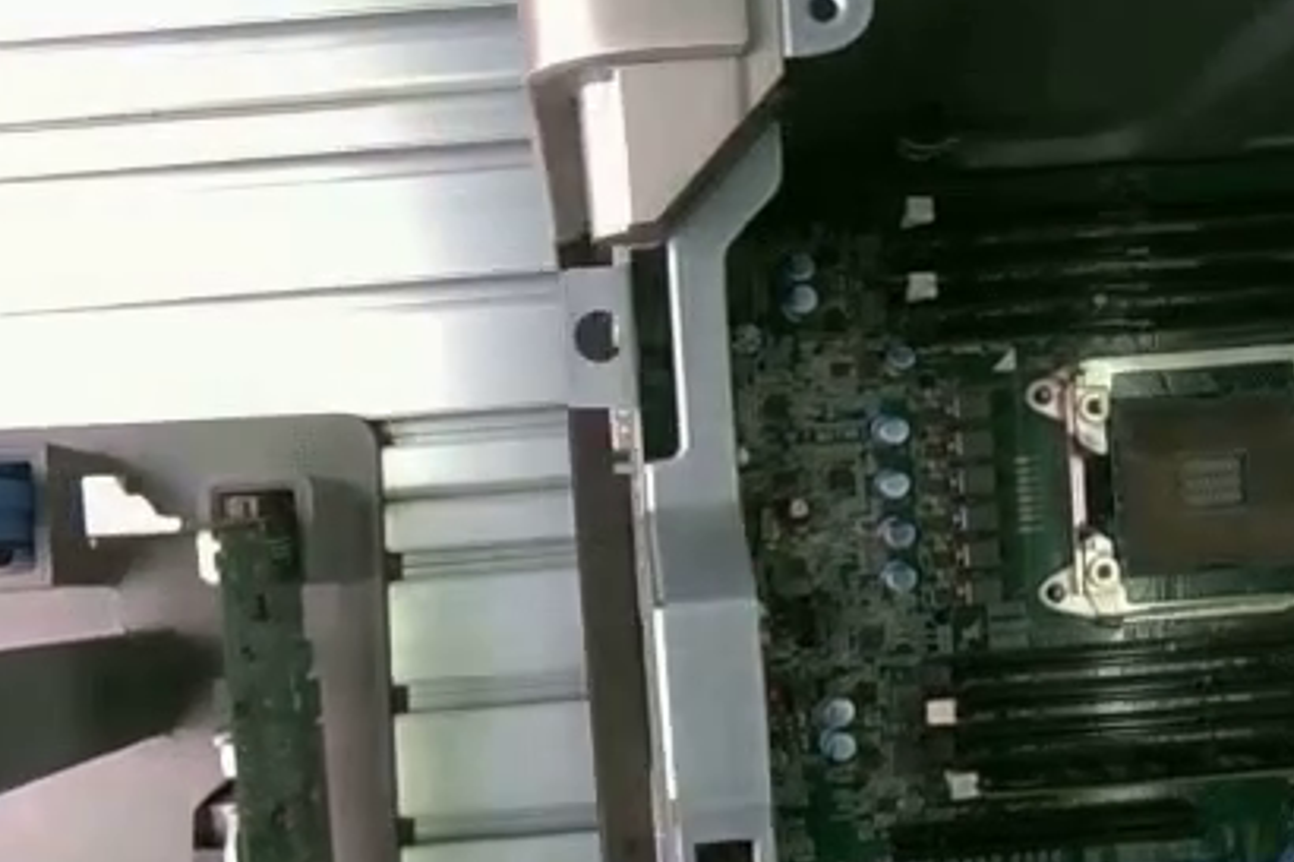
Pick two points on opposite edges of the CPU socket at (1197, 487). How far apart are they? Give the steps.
Actual size: about 7.4 cm
Endpoints: (1189, 355), (1206, 613)
Size in the image = sqrt((1206 - 1189)^2 + (613 - 355)^2) = 259 px
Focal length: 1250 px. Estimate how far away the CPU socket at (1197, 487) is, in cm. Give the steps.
Distance = focal length * actual size / size in the image = 1250 * 7.4 / 259 = 35.7 cm
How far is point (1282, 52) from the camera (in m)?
0.281
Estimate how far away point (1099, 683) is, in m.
0.354
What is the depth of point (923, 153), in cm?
33.5
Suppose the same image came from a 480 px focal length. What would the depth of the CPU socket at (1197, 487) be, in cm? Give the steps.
Distance = focal length * actual size / size in the image = 480 * 7.4 / 259 = 13.7 cm
